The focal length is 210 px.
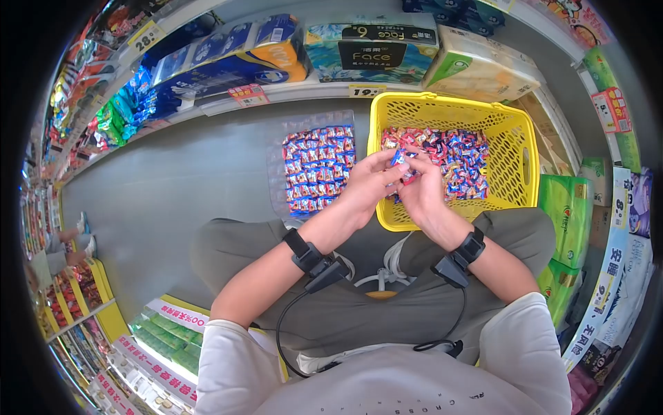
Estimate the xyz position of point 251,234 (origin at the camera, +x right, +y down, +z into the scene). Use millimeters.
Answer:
(-156, 31, 336)

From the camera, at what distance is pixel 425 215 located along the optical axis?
0.312m

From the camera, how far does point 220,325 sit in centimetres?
22.9

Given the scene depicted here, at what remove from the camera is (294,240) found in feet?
0.922

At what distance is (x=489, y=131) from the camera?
0.541m

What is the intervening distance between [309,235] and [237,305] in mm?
142

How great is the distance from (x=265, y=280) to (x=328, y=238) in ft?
0.335

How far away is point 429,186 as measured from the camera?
307mm

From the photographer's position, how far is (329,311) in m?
0.384

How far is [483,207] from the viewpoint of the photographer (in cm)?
54.0

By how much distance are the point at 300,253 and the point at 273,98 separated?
498mm

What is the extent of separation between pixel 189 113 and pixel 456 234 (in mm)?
866

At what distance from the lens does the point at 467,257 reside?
0.285m

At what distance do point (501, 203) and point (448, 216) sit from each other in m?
0.411

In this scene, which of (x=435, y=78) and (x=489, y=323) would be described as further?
(x=435, y=78)

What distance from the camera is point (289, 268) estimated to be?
275 millimetres

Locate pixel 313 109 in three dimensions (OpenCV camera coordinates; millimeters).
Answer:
(-96, -344, 623)

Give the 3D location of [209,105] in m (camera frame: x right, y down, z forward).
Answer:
(-0.448, -0.368, 0.534)

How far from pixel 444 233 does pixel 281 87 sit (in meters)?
0.554
